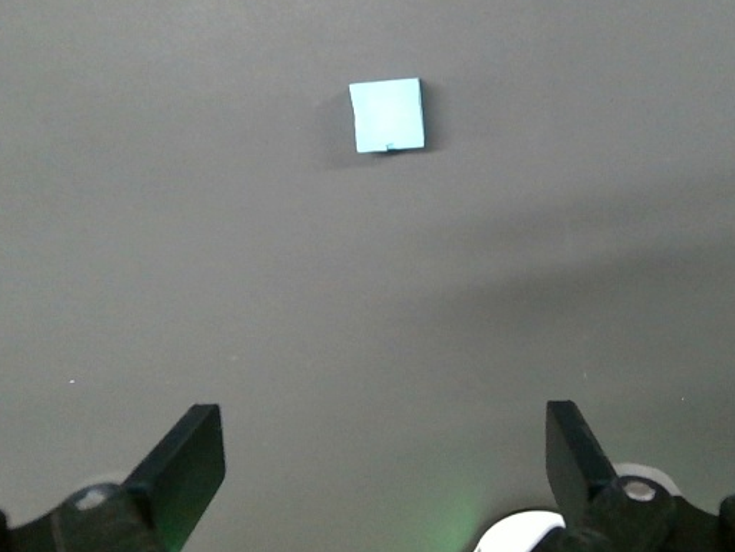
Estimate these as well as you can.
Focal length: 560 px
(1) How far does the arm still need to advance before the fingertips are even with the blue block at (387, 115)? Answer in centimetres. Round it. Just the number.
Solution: 34
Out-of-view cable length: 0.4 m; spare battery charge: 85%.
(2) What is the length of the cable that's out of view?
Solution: The out-of-view cable is 0.4 m long.
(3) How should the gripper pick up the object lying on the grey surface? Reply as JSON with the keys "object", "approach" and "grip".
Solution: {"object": "light blue block", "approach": "centre the open jaws over it, with one on each side", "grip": "close gently on two opposite sides"}
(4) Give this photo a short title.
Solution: Pale Block Before an Open Gripper
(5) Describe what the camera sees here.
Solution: A small, pale blue block sits by itself on a plain grey surface. Two black gripper fingers reach in from the bottom corners, and part of a white, rounded object shows at the bottom edge. There are soft shadows on the surface and a faint green glow near the bottom.
